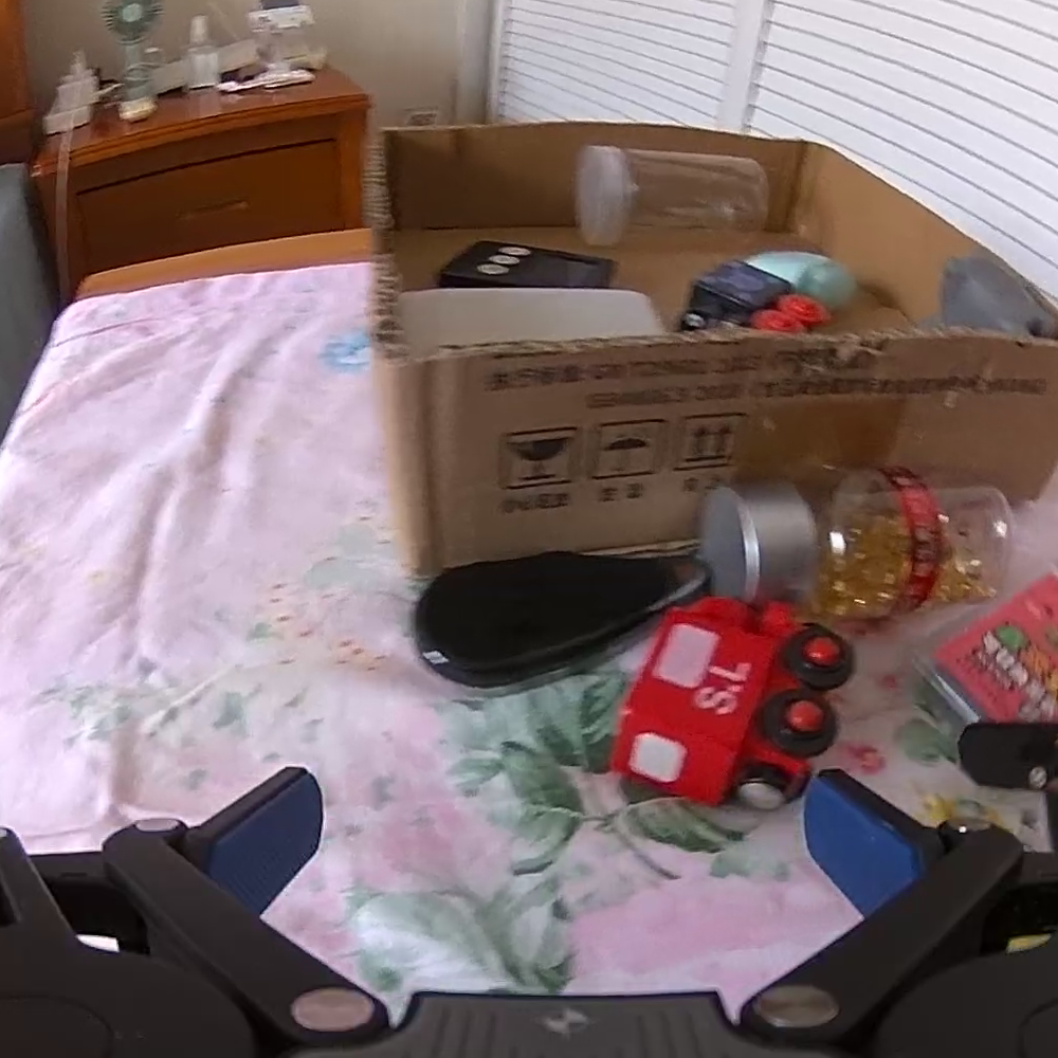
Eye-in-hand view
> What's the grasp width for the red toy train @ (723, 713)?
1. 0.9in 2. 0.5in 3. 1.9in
3
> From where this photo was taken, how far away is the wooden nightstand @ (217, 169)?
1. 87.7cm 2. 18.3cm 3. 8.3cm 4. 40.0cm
1
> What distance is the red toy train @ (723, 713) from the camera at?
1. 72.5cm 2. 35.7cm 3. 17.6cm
3
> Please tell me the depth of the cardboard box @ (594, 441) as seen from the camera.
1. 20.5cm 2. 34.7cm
1
